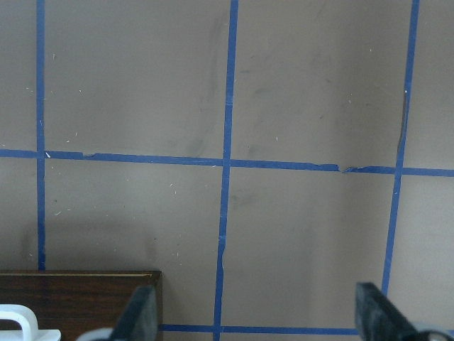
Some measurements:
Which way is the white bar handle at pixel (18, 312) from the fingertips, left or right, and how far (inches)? left by 8.6 inches
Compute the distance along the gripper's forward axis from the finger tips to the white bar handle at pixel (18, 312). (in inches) 5.8 inches
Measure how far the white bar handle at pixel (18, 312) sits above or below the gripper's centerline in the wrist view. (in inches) down by 3.8 inches
